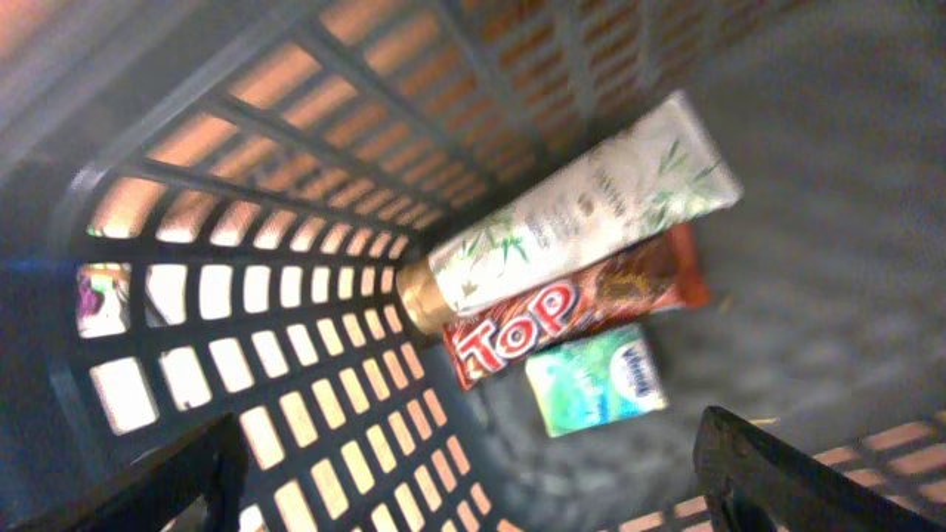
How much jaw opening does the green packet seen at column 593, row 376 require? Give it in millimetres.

51 millimetres

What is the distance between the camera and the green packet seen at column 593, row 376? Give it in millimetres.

291 millimetres

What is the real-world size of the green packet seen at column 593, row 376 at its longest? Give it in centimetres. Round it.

7 centimetres

